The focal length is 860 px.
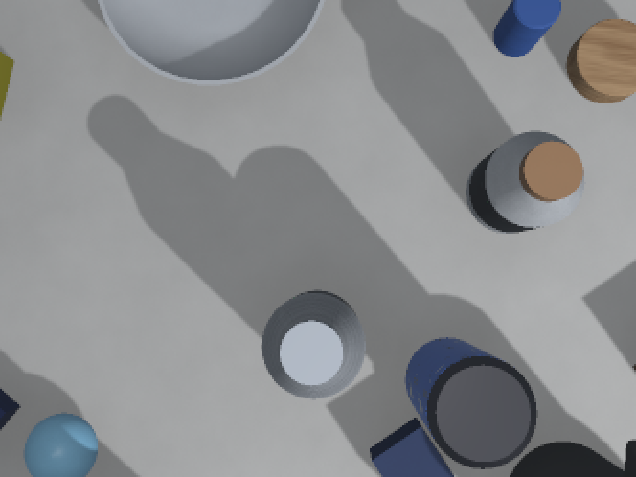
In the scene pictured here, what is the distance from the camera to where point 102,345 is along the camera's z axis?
55.4 centimetres

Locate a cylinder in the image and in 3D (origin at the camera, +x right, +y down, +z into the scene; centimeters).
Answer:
(527, 20), at (12.2, -12.7, 49.0)

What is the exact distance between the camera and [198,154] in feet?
1.83

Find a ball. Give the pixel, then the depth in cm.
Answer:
(60, 451), 51.0 cm

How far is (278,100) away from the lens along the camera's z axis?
55.9 cm

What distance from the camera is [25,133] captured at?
22.10 inches

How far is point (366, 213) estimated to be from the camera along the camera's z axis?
0.56m

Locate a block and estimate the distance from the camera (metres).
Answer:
(410,464), 0.513 metres

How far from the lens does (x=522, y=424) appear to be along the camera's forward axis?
0.41 metres

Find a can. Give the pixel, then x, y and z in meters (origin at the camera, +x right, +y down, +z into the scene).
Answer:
[472, 403], at (0.074, 0.078, 0.416)

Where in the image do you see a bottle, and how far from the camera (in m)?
[315,345], 0.411 m

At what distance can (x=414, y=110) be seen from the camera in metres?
0.56
